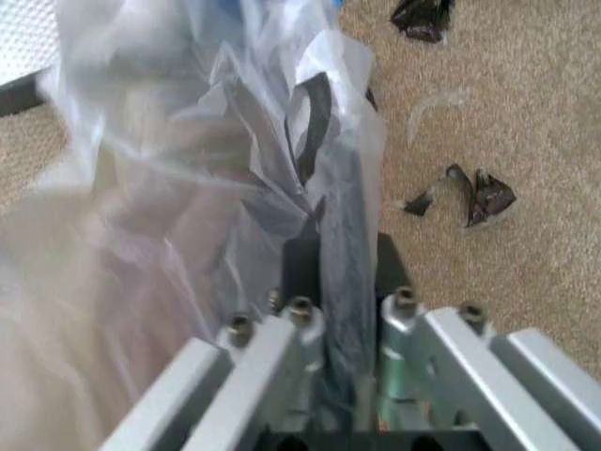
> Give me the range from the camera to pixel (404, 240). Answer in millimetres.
322
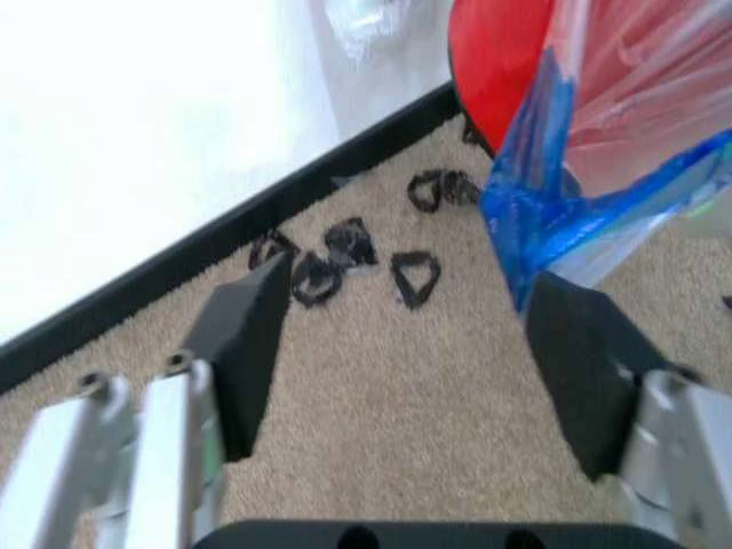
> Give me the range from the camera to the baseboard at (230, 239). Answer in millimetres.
496
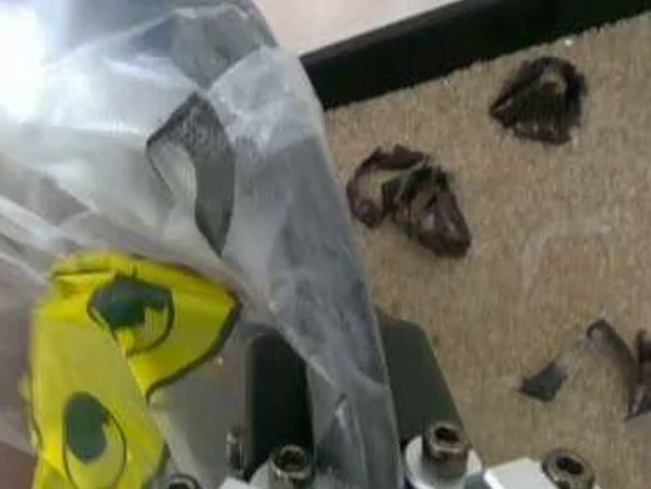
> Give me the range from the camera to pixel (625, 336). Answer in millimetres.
382
